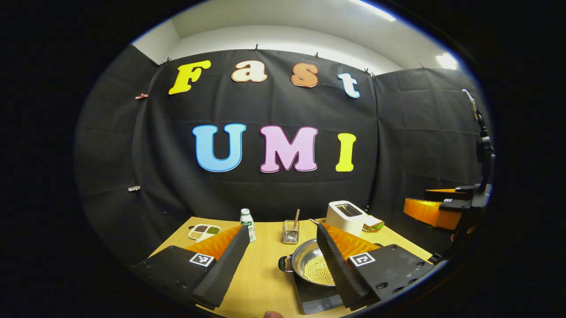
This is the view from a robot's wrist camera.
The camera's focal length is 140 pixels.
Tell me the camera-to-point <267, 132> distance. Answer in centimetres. 81.6
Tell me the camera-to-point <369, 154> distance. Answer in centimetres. 94.0
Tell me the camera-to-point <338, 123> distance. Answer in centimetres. 88.4
